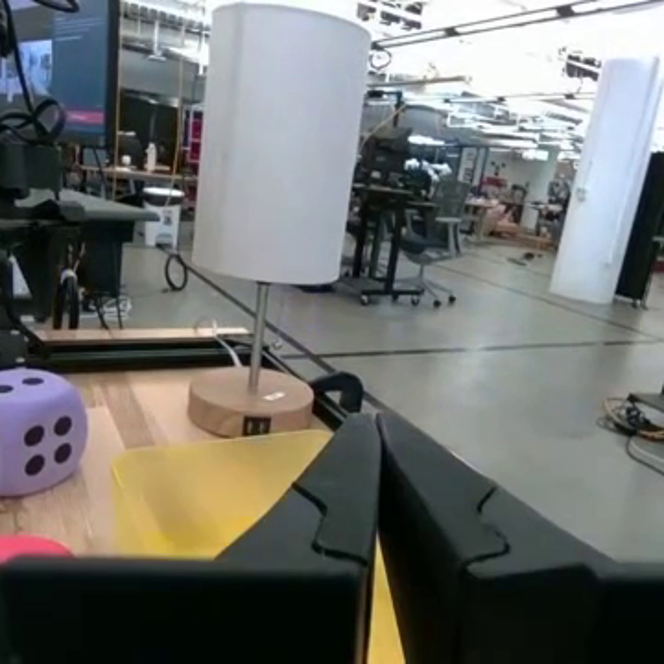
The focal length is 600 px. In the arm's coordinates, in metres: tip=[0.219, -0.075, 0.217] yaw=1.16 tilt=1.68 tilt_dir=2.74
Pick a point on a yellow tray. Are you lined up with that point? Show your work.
Yellow tray: at (200, 489)
Going straight down, the gripper lands: below the image
Error right in the image ~ -0.078 m
Error up in the image ~ 0.318 m
Image right, in the arm's axes = (cos(yaw), sin(yaw)) = (cos(1.16), sin(1.16)) = (0.399, 0.917)
Image up, in the arm's axes = (-sin(yaw), cos(yaw)) = (-0.917, 0.399)
Move = error right * image right + error up * image up = -0.078 * (0.399, 0.917) + 0.318 * (-0.917, 0.399) = (-0.323, 0.055) m
New position = tip + move = (0.219, -0.075) + (-0.323, 0.055) = (-0.104, -0.020) m
Length of the move = sqrt((-0.323)**2 + 0.055**2) = 0.328 m
Lined up (within 0.02 m)? 0.328 >= 0.02, so no
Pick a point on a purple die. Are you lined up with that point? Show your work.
Purple die: at (15, 408)
Going straight down, the gripper lands: below the image
Error right in the image ~ -0.226 m
Error up in the image ~ 0.330 m
Image right, in the arm's axes = (cos(yaw), sin(yaw)) = (cos(1.16), sin(1.16)) = (0.399, 0.917)
Image up, in the arm's axes = (-sin(yaw), cos(yaw)) = (-0.917, 0.399)
Move = error right * image right + error up * image up = -0.226 * (0.399, 0.917) + 0.330 * (-0.917, 0.399) = (-0.393, -0.076) m
New position = tip + move = (0.219, -0.075) + (-0.393, -0.076) = (-0.174, -0.151) m
Length of the move = sqrt((-0.393)**2 + (-0.076)**2) = 0.400 m
Lined up (within 0.02 m)? 0.400 >= 0.02, so no
